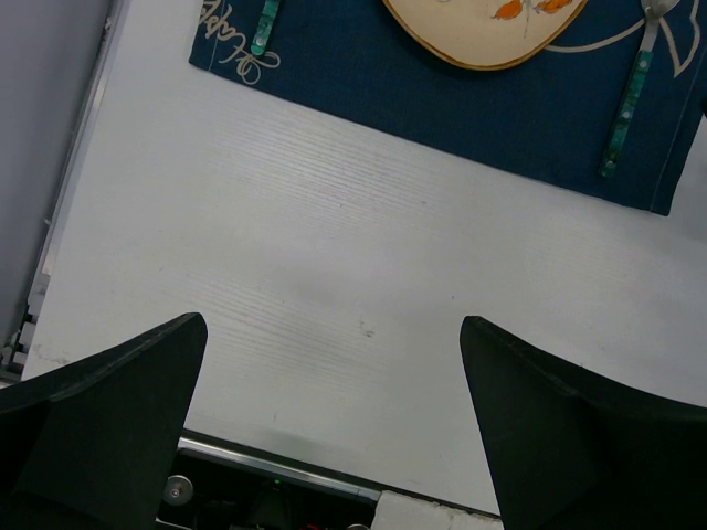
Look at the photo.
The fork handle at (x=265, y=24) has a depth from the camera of 36.2 centimeters.
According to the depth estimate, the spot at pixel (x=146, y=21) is 36.1 centimeters from the camera.
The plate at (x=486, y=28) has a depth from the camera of 37.1 centimeters.
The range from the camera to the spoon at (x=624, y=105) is 38.9 centimeters.
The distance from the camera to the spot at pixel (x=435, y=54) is 37.8 centimeters.
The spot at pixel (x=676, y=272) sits 41.6 centimeters from the camera.
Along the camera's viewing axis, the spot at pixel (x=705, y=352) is 42.7 centimeters out.
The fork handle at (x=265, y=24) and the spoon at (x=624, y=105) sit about 32.8 centimeters from each other.
